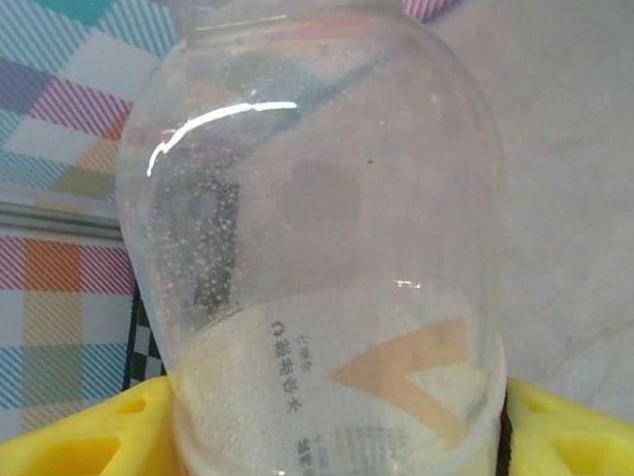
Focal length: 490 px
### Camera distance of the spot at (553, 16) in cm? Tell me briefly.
Around 42.5cm.

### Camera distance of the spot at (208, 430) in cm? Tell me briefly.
Around 7.3cm.

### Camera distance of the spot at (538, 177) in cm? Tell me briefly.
Around 41.8cm.

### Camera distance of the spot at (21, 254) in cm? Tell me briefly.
Around 77.8cm.

